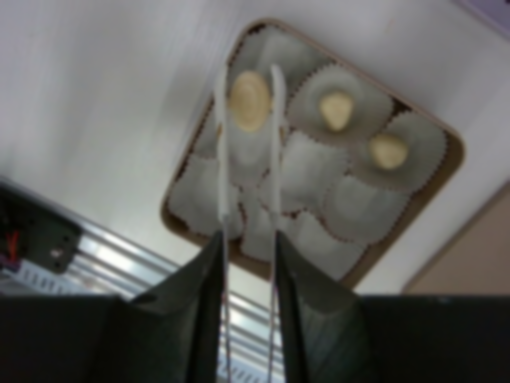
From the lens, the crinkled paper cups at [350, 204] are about 30.0 centimeters away.
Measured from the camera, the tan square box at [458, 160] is 22.6 centimeters away.
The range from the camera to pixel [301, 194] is 29.9 centimeters.
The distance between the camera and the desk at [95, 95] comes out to 28.7 centimeters.
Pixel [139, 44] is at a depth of 26.6 centimeters.
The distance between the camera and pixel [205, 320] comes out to 7.8 centimeters.
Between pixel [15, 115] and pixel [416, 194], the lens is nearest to pixel [416, 194].
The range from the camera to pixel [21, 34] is 27.1 centimeters.
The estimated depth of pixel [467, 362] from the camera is 3.0 centimeters.
